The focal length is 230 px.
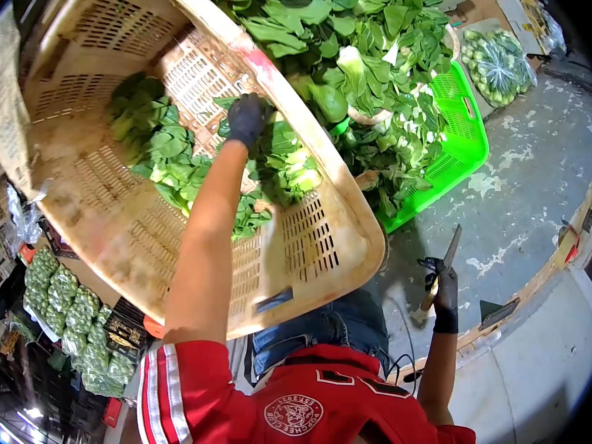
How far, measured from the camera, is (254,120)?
426mm

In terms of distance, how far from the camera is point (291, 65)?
377 mm

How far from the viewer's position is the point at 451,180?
2.804 feet

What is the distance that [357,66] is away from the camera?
38.4 cm

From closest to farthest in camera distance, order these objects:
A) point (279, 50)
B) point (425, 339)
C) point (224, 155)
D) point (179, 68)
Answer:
point (279, 50)
point (224, 155)
point (179, 68)
point (425, 339)

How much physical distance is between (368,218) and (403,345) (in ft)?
1.834

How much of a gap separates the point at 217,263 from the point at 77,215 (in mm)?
368

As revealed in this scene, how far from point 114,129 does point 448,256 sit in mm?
887

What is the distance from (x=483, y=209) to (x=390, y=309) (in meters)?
0.546

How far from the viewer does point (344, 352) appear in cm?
35.7

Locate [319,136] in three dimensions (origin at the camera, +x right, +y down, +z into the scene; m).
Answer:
(0.026, -0.088, 0.225)

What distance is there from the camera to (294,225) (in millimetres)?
562

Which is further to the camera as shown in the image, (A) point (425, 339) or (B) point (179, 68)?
(A) point (425, 339)

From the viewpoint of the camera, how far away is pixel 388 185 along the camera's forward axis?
0.842 meters

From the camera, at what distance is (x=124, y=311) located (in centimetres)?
138.5

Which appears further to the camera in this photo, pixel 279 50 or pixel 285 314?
pixel 285 314

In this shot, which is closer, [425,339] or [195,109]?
[195,109]

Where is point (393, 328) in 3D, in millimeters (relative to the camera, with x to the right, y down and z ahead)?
(337, 357, 663)

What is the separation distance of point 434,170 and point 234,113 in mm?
932

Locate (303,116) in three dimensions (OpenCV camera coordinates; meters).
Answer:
(0.009, -0.106, 0.213)

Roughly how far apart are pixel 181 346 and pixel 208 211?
17.4 cm

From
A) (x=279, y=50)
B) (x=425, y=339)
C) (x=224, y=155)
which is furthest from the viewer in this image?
(x=425, y=339)

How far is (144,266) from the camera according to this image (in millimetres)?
426
